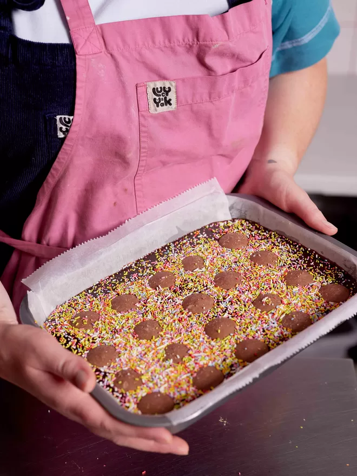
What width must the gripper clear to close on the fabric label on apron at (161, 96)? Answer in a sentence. My estimate is 38mm.
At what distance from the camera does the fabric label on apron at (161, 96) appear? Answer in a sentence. That's 1051mm.
